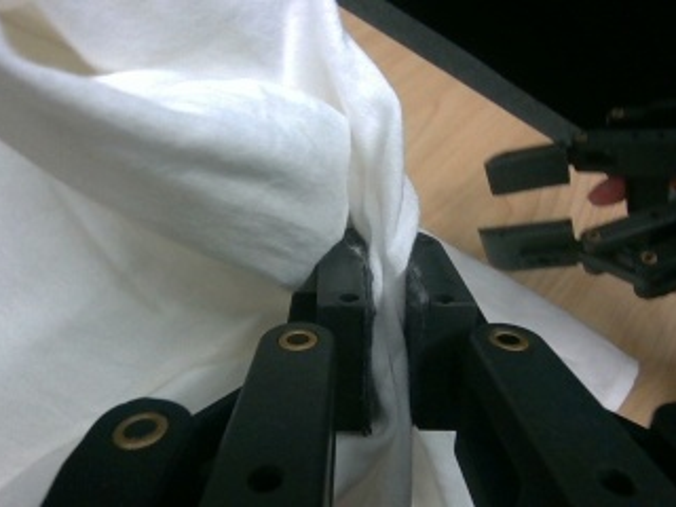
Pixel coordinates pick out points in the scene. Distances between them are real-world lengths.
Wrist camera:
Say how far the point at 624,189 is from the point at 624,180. 0.005 m
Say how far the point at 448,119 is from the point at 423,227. 0.120 m
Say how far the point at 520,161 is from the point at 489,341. 0.195 m
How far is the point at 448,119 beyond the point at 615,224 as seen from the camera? 0.194 m
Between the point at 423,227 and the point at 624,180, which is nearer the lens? the point at 624,180
